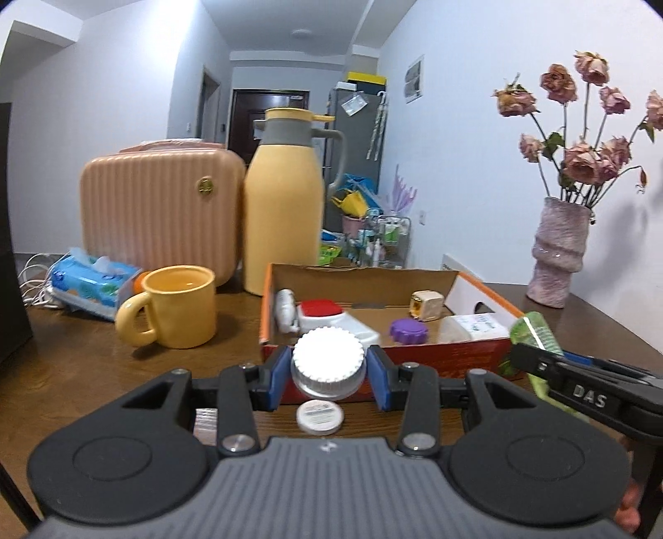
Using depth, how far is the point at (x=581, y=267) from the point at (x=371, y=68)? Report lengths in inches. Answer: 142.7 in
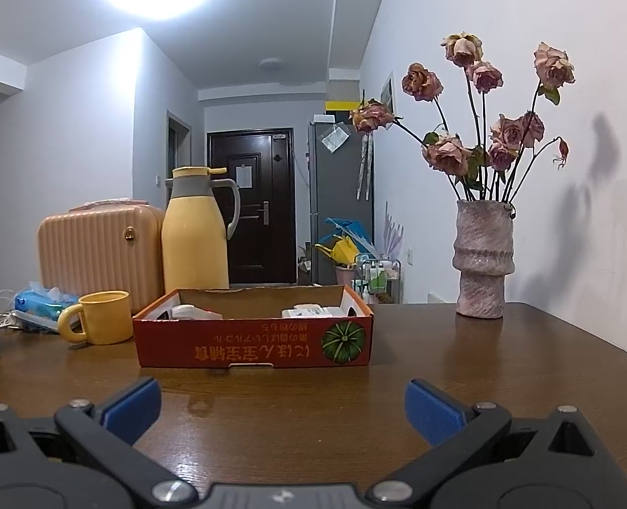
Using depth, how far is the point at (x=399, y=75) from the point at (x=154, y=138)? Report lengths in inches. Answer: 91.6 in
